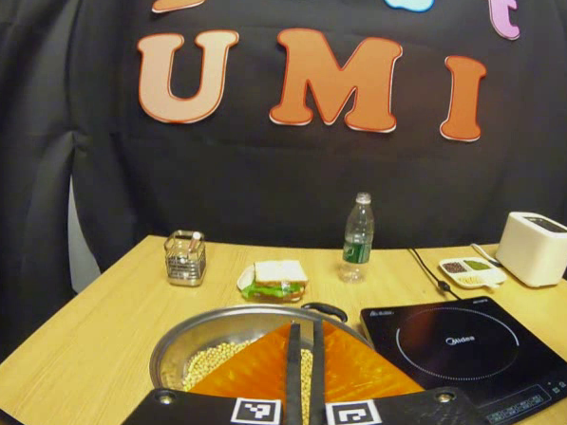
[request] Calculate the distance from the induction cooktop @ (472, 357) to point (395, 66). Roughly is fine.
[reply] 0.80 m.
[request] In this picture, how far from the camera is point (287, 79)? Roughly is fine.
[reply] 0.75 m.
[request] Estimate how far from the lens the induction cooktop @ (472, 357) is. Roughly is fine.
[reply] 0.33 m.
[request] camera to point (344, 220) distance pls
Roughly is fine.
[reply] 0.92 m.
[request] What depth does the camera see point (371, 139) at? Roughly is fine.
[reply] 0.80 m.
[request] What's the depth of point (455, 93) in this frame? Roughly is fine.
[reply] 0.72 m.
